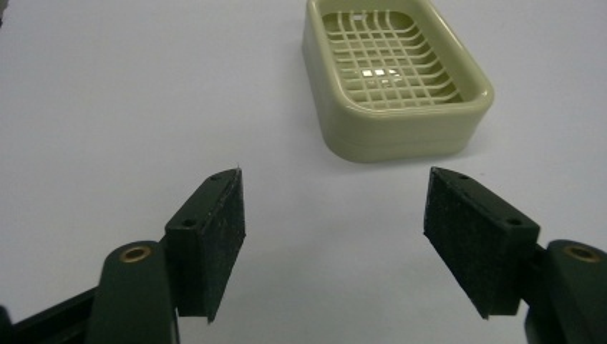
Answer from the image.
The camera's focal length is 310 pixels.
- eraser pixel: Not in this picture
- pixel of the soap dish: 392,79
